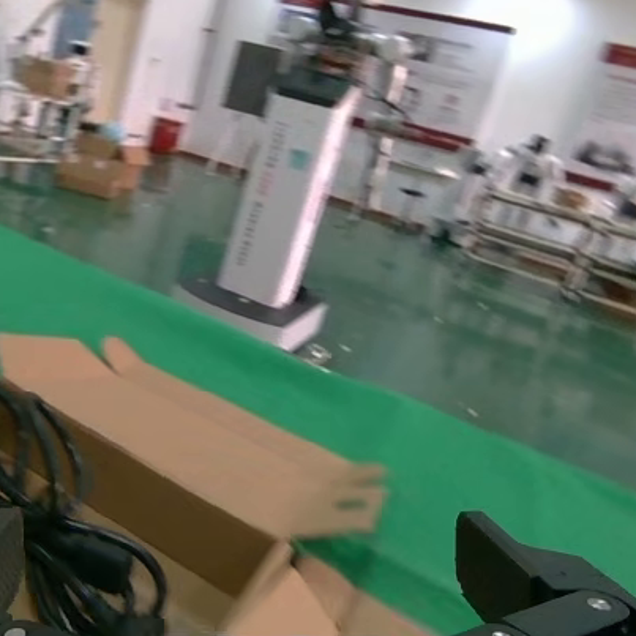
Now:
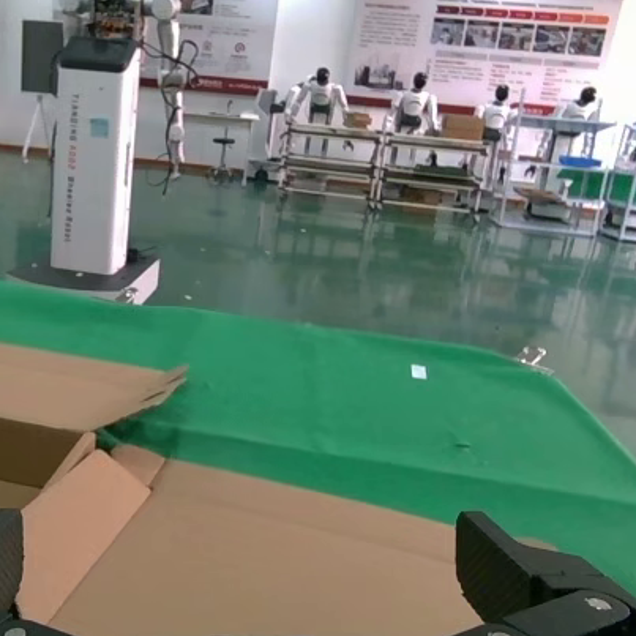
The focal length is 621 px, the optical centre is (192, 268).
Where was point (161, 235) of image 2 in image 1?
[327, 276]
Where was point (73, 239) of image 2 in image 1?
[246, 264]
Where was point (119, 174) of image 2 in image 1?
[307, 209]
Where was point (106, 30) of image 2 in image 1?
[326, 64]
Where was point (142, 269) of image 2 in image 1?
[306, 308]
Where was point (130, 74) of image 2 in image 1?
[340, 112]
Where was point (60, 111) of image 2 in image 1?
[263, 135]
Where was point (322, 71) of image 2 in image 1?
[539, 140]
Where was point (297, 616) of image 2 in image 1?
out of view
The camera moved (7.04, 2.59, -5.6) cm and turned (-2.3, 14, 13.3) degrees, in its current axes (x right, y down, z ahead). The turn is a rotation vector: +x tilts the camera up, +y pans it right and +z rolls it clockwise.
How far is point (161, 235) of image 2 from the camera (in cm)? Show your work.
Same point in image 1: (327, 276)
Lens distortion: small
With the camera's turn undone = (327, 276) rotated by (2.3, -14, -13.3) degrees = (170, 238)
Disparity in x = 170 - 161 = 9 px, too small to triangulate
Estimated depth ≈ 440.1 cm
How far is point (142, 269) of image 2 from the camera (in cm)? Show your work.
Same point in image 1: (306, 308)
Lens distortion: small
With the camera's turn undone = (306, 308) rotated by (2.3, -14, -13.3) degrees = (157, 273)
Disparity in x = 157 - 142 = 15 px
Pixels from centre = 157 - 192 = -35 px
Depth = (focal length · move right - pixels from centre · move ahead) / disparity = (621 · 7.04 - (-35) · (-5.6)) / 15 = (4371.84 - 196) / 15 = 4175.84 / 15 = 278.4 cm
